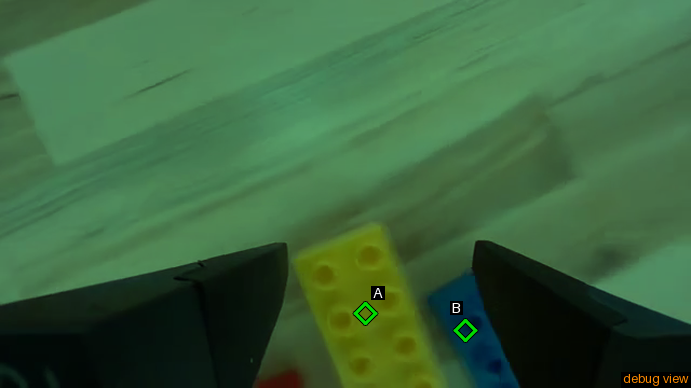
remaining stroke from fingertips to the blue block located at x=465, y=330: 1.4 centimetres
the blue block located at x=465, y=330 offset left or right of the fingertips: right 3.6 centimetres
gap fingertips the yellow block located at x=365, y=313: 2.3 centimetres
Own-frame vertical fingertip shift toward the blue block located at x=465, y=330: down
